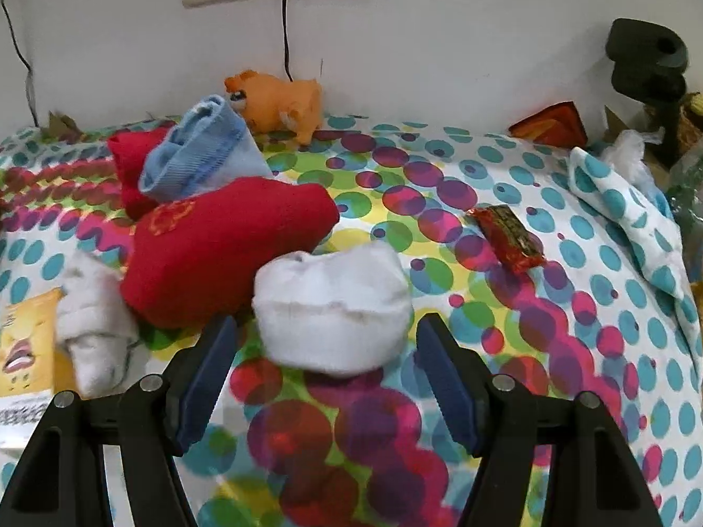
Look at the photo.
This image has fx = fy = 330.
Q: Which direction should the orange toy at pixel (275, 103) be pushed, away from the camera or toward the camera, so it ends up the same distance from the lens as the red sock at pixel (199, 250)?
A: toward the camera
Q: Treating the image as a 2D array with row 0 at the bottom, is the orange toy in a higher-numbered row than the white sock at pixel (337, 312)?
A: yes
